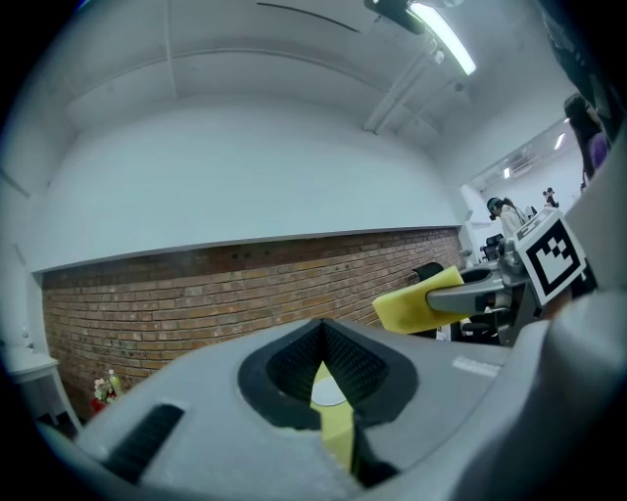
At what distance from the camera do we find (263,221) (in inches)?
30.71

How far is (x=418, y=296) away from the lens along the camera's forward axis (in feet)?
0.573

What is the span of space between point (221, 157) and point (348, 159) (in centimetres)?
101.0

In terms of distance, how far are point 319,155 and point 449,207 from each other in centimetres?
216.0

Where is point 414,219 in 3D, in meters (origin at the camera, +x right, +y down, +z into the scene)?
(0.969, -0.285, 1.300)

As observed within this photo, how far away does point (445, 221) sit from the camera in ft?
5.250

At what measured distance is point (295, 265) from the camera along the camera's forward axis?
92.1cm

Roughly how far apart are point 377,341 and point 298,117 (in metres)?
1.695

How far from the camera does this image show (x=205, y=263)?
0.733m

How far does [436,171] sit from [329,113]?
2153mm

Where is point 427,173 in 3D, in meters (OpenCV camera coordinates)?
(1.708, -1.159, 1.833)

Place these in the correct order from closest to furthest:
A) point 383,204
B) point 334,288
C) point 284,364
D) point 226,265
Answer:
point 284,364
point 226,265
point 334,288
point 383,204

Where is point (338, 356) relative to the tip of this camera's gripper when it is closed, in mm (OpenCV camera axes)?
(6, 19, -25)

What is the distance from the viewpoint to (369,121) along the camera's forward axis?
1.407 m

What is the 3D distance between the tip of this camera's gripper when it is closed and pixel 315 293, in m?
0.839

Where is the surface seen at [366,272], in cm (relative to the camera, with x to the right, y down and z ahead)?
(38.0, 18.6, 109.2)

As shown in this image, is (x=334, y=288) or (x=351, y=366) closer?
(x=351, y=366)

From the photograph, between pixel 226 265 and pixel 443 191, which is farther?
pixel 443 191

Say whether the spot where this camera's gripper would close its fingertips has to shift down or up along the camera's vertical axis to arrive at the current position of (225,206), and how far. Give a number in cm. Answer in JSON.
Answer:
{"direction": "up", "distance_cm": 28.2}

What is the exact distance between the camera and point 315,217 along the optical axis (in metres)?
0.903

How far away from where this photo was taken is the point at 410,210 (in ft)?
4.316

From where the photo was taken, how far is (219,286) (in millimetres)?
733

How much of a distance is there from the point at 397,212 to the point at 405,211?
0.447 ft

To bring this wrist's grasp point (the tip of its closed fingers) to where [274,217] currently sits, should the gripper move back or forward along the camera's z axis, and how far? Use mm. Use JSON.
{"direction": "forward", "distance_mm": 700}

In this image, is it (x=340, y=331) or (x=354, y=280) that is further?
(x=354, y=280)

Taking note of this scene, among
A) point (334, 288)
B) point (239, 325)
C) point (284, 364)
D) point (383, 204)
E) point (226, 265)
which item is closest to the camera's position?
point (284, 364)

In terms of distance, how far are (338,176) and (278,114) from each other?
2.778ft
